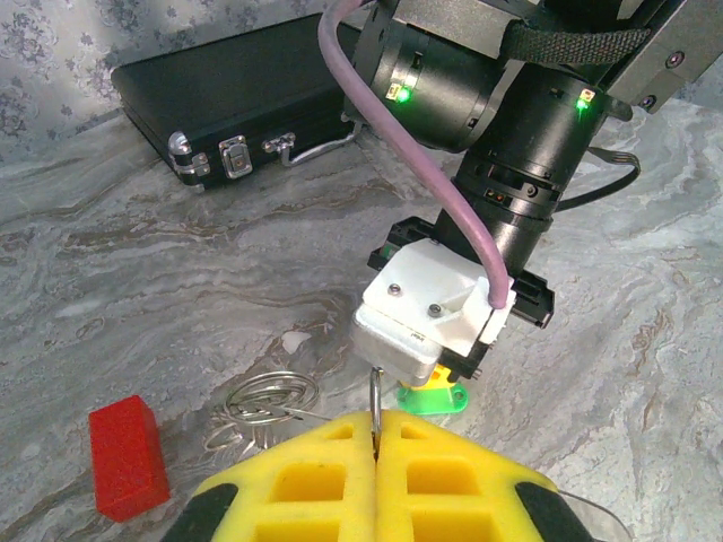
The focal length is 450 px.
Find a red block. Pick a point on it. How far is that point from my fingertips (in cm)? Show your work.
Where the fingertips would meet: at (373, 438), depth ≈ 9.3 cm
Red block: at (129, 471), depth ≈ 24.3 cm
Forward = object depth − fingertip depth = 24.3 − 9.3 = 15.0 cm
Right of the fingertips ≈ -13.3 cm
Down from the fingertips ≈ 7.6 cm
Straight-line distance = √(forward² + right² + down²) = √(15.0² + (-13.3)² + 7.6²) = 21.4 cm
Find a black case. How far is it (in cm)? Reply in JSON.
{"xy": [221, 106], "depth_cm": 43.2}
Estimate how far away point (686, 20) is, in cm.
15.6
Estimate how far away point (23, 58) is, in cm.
47.8
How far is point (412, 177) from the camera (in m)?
0.466
